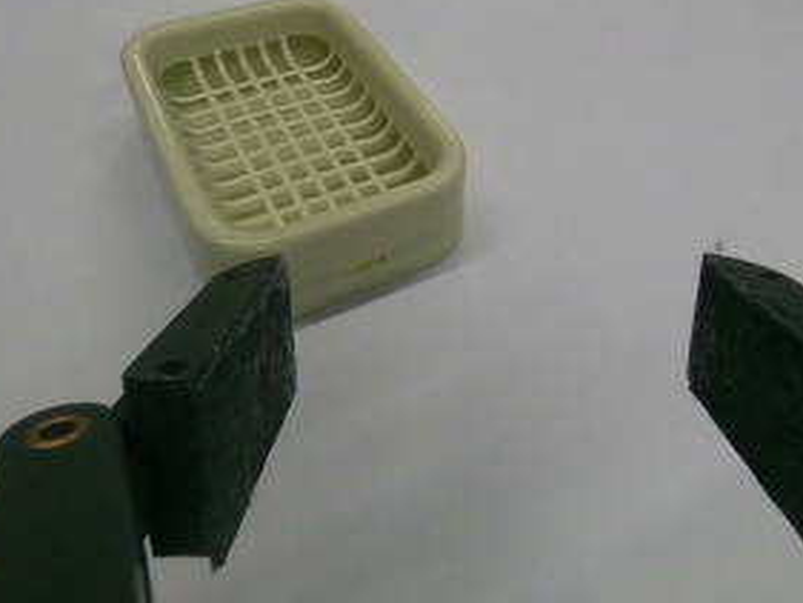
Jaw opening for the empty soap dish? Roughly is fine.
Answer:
I'd say 8 centimetres.
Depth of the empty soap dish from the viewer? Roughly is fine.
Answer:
Depth: 21 centimetres.
